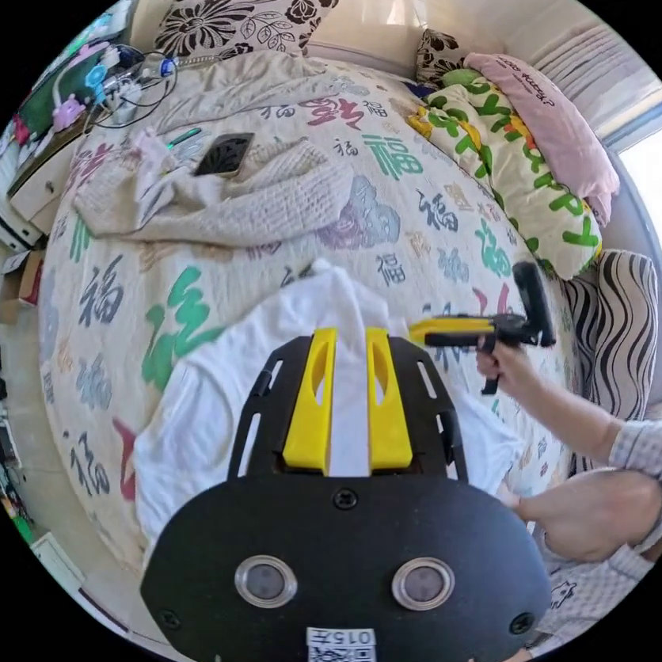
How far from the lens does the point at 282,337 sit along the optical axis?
1.145 feet

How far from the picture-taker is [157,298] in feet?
0.976

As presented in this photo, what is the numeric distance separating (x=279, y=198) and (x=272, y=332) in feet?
0.703

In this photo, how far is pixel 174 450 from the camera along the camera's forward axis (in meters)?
0.270

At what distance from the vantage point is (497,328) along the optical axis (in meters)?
0.240

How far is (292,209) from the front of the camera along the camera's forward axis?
330 millimetres

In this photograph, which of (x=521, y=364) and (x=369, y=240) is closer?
(x=521, y=364)

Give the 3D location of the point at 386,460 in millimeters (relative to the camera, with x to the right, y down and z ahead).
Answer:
(16, 40, 60)

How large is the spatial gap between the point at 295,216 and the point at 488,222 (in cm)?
63.4

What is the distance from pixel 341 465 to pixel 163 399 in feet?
0.983

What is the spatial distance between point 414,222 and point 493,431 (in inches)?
21.20

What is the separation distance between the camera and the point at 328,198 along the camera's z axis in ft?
1.137

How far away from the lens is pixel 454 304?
44.1cm

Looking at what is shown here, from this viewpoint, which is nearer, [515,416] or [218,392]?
[218,392]

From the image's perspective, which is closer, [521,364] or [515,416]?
[521,364]

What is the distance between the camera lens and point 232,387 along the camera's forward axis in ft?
1.031

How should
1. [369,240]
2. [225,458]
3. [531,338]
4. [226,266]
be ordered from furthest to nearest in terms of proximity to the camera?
[369,240] > [226,266] > [225,458] > [531,338]

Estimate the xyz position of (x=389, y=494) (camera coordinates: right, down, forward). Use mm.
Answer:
(14, 42, 47)

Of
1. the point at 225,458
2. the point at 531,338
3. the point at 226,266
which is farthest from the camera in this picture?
the point at 226,266

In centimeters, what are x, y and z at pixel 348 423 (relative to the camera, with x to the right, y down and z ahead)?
(2.6, 15.1, 34.6)

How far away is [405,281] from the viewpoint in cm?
42.1

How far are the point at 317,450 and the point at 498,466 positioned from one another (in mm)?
651

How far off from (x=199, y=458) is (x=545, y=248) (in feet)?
3.965
